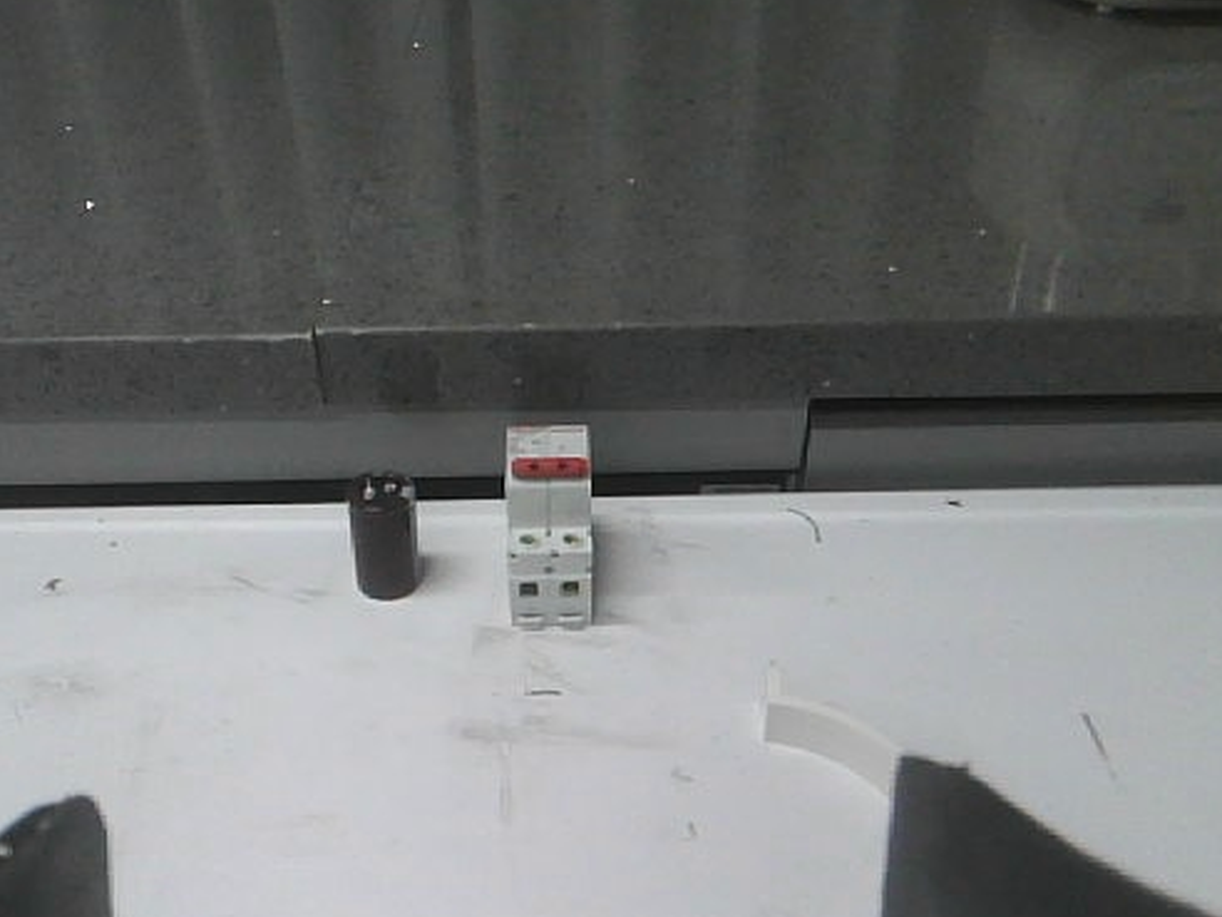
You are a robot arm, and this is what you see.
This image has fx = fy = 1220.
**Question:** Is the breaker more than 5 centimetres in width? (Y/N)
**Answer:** N.

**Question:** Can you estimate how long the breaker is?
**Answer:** In real life, the breaker is about 8 centimetres long.

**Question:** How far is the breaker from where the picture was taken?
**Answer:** The photo places the breaker at a depth of 50 centimetres.

